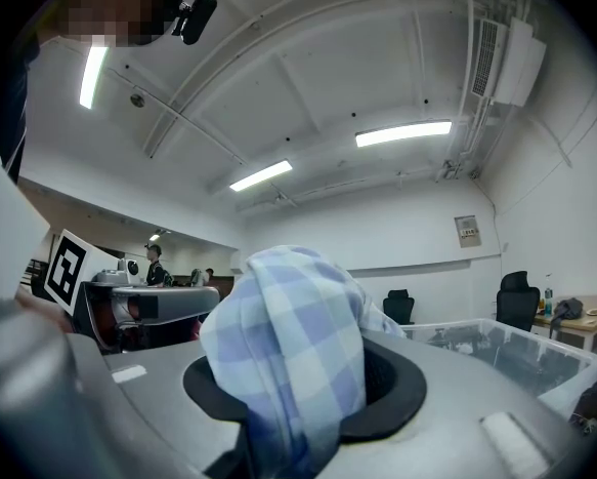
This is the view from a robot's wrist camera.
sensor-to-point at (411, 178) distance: 2.5 metres
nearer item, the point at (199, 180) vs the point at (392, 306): The point at (392, 306)
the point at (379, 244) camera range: 2.6 metres
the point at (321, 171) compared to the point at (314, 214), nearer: The point at (321, 171)
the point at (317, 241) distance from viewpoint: 3.2 metres
